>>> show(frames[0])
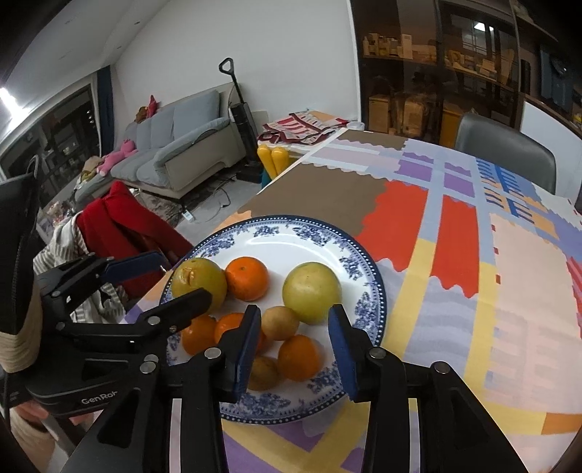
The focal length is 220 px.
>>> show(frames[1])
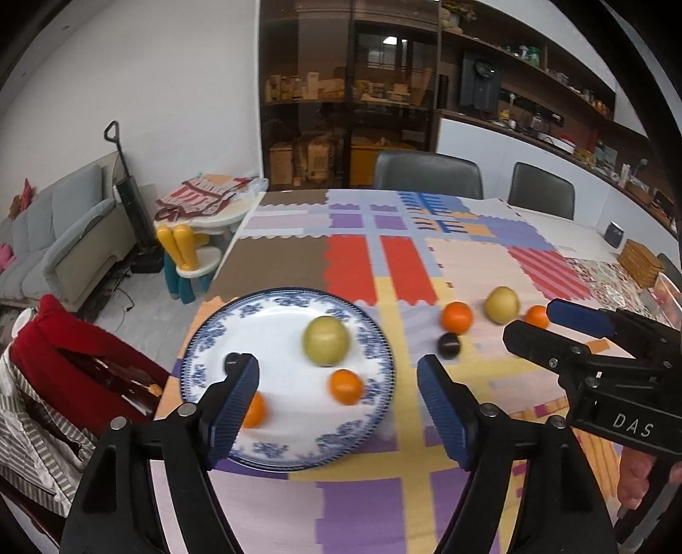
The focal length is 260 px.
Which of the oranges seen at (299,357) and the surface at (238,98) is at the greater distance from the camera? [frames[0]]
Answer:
For the oranges seen at (299,357) versus the surface at (238,98), the deeper object is the surface at (238,98).
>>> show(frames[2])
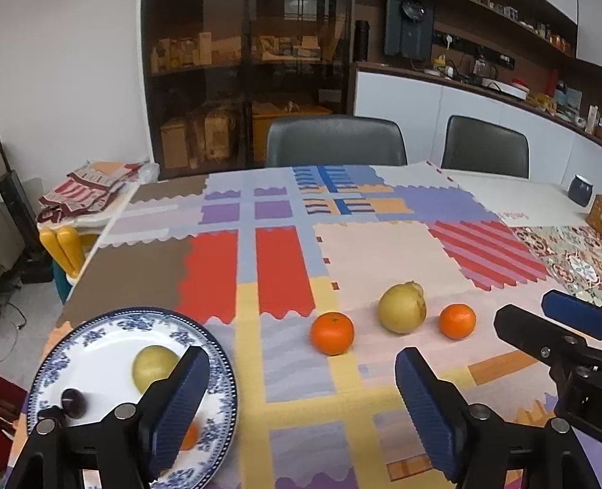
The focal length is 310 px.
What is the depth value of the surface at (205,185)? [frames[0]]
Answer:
The photo places the surface at (205,185) at a depth of 197.7cm.
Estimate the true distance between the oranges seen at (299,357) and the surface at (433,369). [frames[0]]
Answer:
Taking depth into account, the oranges seen at (299,357) and the surface at (433,369) are 9.6cm apart.
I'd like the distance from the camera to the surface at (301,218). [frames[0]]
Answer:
The camera's distance to the surface at (301,218) comes out to 25.9cm.
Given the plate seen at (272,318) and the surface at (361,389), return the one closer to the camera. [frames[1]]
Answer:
Of the surface at (361,389) and the plate seen at (272,318), the one nearer the lens is the surface at (361,389).
